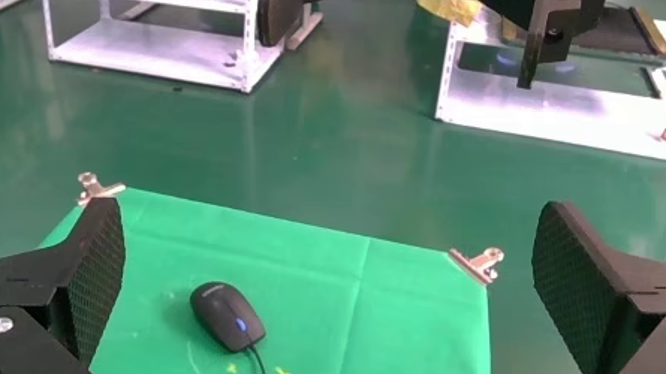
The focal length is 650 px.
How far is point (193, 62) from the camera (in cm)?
285.4
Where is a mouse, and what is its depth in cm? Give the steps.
Pixel: (228, 317)
Endpoints: (202, 285), (251, 345)
Size in the image = sqrt((251 - 202)^2 + (345 - 285)^2) = 77 px
Actual size: about 8.8 cm
Distance = focal length * actual size / size in the image = 650 * 8.8 / 77 = 74.3 cm
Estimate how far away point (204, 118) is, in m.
2.490
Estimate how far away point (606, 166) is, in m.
2.329
